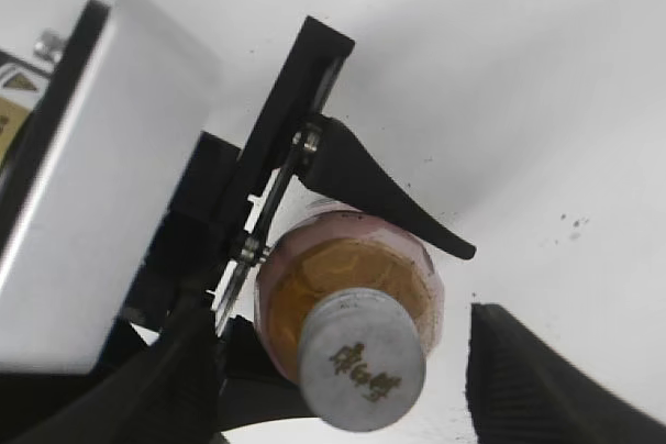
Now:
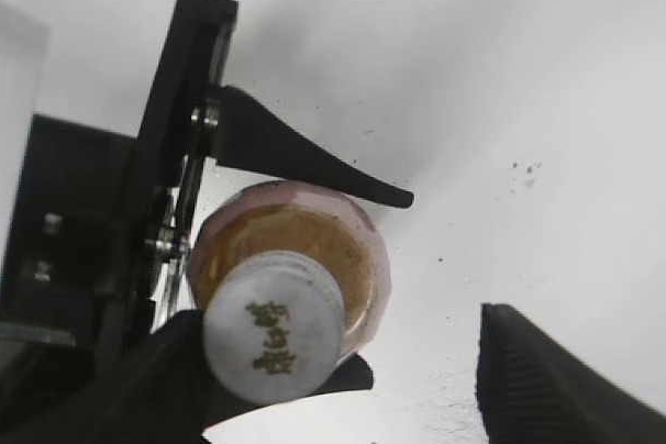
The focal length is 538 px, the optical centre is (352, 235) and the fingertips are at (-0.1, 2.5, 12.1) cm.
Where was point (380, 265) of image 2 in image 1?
[441, 313]
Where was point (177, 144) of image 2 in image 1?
[273, 161]
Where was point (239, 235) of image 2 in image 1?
[321, 260]
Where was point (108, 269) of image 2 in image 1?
[199, 268]
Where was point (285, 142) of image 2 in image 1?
[373, 180]
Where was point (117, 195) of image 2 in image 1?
[217, 198]
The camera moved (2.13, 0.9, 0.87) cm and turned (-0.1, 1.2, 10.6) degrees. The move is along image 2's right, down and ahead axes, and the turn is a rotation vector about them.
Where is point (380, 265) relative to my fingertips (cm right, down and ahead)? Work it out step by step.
Match in image 1: (441, 313)
Lens distortion: small
With the camera's turn undone = (441, 313) rotated by (0.1, -1.2, -10.6) degrees = (442, 295)
Shift in x = 442 - 380 = 62 px
Pixels from centre = 442 - 352 = 90 px
Depth = (focal length · move right - pixels from centre · move ahead) / shift = (538 · 2.13 - 90 · 0.87) / 62 = (1145.94 - 78.3) / 62 = 1067.64 / 62 = 17.2 cm
Right of the camera = (x - centre x) · depth / focal length = (380 - 352) · 17.2 / 538 = 0.9 cm
Down from the camera = (y - centre y) · depth / focal length = (265 - 235) · 17.2 / 538 = 1.0 cm
From the fingertips = (right, down, depth) - fingertips = (0.9, 1.0, 17.2) - (-0.1, 2.5, 12.1) = (1.0, -1.5, 5.1) cm
If I closed now, would that point be between the fingertips? no
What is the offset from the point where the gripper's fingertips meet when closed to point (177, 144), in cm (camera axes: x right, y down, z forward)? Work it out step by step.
Match in image 1: (273, 161)
Lens distortion: small
With the camera's turn undone = (273, 161) rotated by (0.1, -1.2, -10.6) degrees = (249, 177)
Shift in x = 249 - 177 = 72 px
Pixels from centre = 249 - 352 = -103 px
Depth = (focal length · move right - pixels from centre · move ahead) / shift = (538 · 2.13 - (-103) · 0.87) / 72 = (1145.94 - (-89.61)) / 72 = 1235.55 / 72 = 17.2 cm
Right of the camera = (x - centre x) · depth / focal length = (177 - 352) · 17.2 / 538 = -5.6 cm
Down from the camera = (y - centre y) · depth / focal length = (144 - 235) · 17.2 / 538 = -2.9 cm
From the fingertips = (right, down, depth) - fingertips = (-5.6, -2.9, 17.2) - (-0.1, 2.5, 12.1) = (-5.5, -5.4, 5.1) cm
If I closed now, would that point be between the fingertips? no
